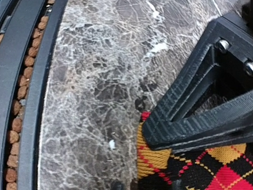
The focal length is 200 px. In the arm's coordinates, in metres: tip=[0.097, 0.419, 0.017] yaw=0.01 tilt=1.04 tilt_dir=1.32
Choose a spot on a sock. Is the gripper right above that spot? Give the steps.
Sock: pixel (233, 181)
Going straight down, the gripper lands at: (148, 189)
Offset right in the image ≈ 0.068 m
Offset up in the image ≈ 0.003 m
Image right, in the arm's axes = (cos(yaw), sin(yaw)) = (cos(0.01), sin(0.01)) = (1.000, 0.010)
Image up, in the arm's axes = (-sin(yaw), cos(yaw)) = (-0.010, 1.000)
Move = offset right × image right + offset up × image up = 0.068 × (1.000, 0.010) + 0.003 × (-0.010, 1.000) = (0.068, 0.004) m
Goal = tip + move = (0.097, 0.419) + (0.068, 0.004) = (0.165, 0.423) m
Distance to move = √(0.068² + 0.004²) = 0.068 m
Lined up (within 0.02 m)? 0.068 ≥ 0.02, so no
